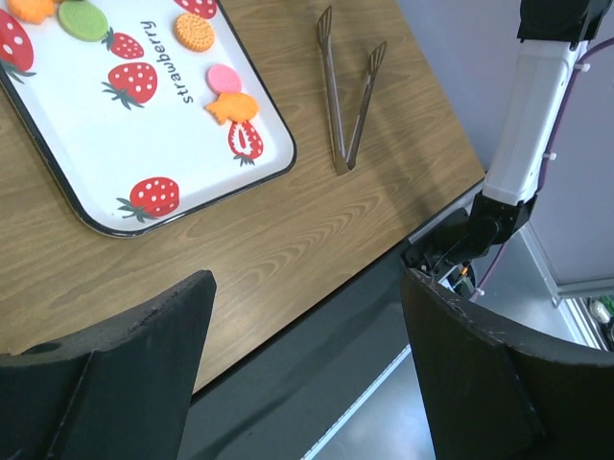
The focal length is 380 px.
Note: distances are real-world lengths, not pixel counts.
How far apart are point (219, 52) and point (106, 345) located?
478 millimetres

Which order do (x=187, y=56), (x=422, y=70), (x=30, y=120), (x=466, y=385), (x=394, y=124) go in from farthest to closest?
(x=422, y=70) → (x=394, y=124) → (x=187, y=56) → (x=30, y=120) → (x=466, y=385)

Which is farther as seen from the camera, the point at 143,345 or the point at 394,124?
the point at 394,124

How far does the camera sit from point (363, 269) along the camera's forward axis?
20.76 inches

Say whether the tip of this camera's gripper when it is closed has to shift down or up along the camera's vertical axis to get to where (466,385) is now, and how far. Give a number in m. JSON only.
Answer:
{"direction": "down", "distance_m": 0.018}

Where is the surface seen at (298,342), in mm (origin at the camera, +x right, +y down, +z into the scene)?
(-13, 128, 435)

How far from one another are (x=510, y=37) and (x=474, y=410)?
807 millimetres

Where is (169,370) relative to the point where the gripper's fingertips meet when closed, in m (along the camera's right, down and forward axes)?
(-0.038, 0.021, -0.045)

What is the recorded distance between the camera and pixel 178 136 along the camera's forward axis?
0.418 meters

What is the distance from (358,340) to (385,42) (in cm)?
51.8

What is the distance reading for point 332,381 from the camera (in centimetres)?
44.5

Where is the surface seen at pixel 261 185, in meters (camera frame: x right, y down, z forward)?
(-0.061, -0.059, 0.465)

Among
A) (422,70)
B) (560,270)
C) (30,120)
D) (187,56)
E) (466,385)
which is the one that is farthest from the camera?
(560,270)

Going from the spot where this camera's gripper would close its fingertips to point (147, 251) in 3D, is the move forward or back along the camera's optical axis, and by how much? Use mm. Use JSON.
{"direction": "forward", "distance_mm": 222}

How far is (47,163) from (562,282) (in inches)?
36.59

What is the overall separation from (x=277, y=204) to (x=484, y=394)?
406 mm

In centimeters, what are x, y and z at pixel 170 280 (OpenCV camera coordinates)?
(-14.1, 4.8, 37.7)

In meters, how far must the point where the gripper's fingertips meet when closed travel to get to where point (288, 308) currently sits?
0.302

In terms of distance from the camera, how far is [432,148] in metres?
0.690

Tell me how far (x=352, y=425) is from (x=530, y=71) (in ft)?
1.503

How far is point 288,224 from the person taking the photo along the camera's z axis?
472mm

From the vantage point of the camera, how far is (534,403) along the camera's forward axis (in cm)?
6.1

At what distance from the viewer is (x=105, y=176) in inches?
14.34

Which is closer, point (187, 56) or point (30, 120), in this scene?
point (30, 120)

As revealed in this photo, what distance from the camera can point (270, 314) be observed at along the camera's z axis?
1.399 feet

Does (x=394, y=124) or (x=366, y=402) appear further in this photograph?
(x=394, y=124)

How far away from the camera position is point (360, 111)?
0.592 meters
